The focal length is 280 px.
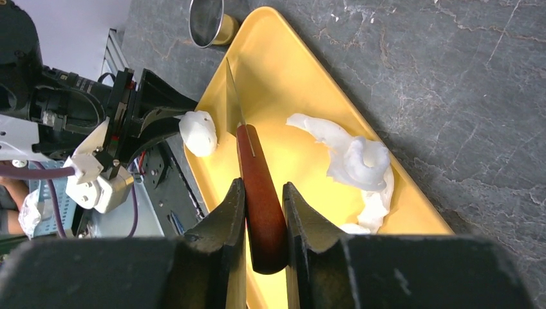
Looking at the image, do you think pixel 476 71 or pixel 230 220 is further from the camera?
pixel 476 71

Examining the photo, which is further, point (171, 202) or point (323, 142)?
point (171, 202)

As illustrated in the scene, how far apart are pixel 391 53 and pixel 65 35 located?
0.69 m

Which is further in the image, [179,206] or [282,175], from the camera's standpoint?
[179,206]

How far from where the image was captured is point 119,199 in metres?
0.24

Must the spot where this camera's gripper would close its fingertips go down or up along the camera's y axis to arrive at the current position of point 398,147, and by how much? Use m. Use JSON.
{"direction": "up", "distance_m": 0.023}

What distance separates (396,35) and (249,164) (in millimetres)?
138

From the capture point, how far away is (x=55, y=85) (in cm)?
24.5

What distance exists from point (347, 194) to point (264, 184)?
0.11 m

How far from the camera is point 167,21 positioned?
42.9cm

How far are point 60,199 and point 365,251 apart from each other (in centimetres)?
83.8

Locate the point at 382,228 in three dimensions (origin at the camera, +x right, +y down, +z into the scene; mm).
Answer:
(79, 51, 196)

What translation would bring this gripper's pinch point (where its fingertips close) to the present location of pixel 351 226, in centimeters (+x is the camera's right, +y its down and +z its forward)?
(6.0, 3.5, 5.4)

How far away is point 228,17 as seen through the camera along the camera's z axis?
284 mm

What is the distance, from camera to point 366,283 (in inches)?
1.49

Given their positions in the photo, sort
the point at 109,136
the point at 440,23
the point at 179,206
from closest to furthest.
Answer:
the point at 440,23
the point at 109,136
the point at 179,206

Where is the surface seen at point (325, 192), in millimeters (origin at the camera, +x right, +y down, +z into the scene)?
(46, 32, 237)

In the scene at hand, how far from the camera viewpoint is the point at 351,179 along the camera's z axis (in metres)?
0.16

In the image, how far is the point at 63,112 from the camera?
0.842 ft

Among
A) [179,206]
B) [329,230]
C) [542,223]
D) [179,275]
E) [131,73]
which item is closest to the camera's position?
[179,275]

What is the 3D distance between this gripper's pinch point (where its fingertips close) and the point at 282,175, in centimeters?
12.1

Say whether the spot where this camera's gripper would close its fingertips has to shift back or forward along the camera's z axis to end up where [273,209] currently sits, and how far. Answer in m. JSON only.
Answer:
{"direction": "back", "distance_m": 0.028}

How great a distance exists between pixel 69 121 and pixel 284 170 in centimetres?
21.0

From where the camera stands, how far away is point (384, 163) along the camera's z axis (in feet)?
0.52

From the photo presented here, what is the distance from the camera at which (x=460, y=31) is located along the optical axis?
0.17 metres

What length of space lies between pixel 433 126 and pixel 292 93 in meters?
0.12

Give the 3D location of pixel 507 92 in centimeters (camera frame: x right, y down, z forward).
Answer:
(13.0, -3.5, 15.2)
